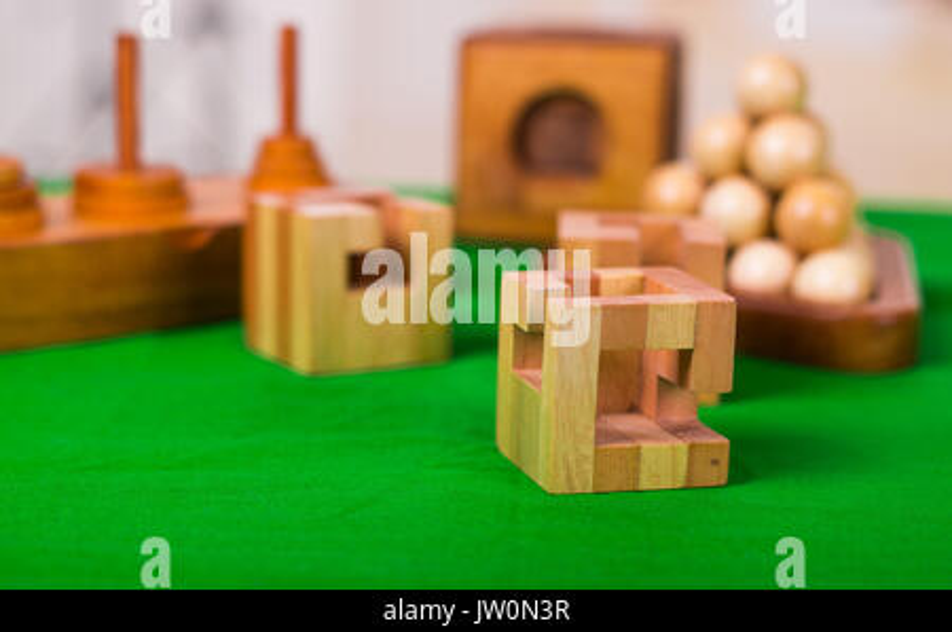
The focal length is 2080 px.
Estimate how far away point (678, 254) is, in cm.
70.6
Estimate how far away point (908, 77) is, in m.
1.057
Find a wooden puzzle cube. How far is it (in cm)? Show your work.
Pixel: (612, 379)
Opposite edges: (500, 360), (728, 389)
Size in pixels = √((728 − 500)² + (389 − 360)²) = 230 px
Real size ≈ 6.8 cm
Distance from the camera = focal length × real size / size in pixels = 2080 × 6.8 / 230 = 61.5 cm
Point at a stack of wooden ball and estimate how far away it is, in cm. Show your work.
Pixel: (773, 193)
Opposite edges: (741, 75), (832, 303)
Size in pixels = √((832 − 741)² + (303 − 75)²) = 245 px
Real size ≈ 9.2 cm
Distance from the camera = focal length × real size / size in pixels = 2080 × 9.2 / 245 = 78.1 cm
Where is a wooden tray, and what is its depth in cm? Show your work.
Pixel: (843, 324)
Opposite edges: (739, 345), (921, 303)
Size in pixels = √((921 − 739)² + (345 − 303)²) = 187 px
Real size ≈ 6.7 cm
Distance from the camera = focal length × real size / size in pixels = 2080 × 6.7 / 187 = 74.5 cm
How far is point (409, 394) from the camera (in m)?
0.705
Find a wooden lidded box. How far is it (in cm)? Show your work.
Pixel: (559, 125)
Opposite edges: (458, 193), (678, 47)
Size in pixels = √((678 − 458)² + (193 − 47)²) = 264 px
Real size ≈ 12.0 cm
Distance from the camera = focal length × real size / size in pixels = 2080 × 12.0 / 264 = 94.5 cm
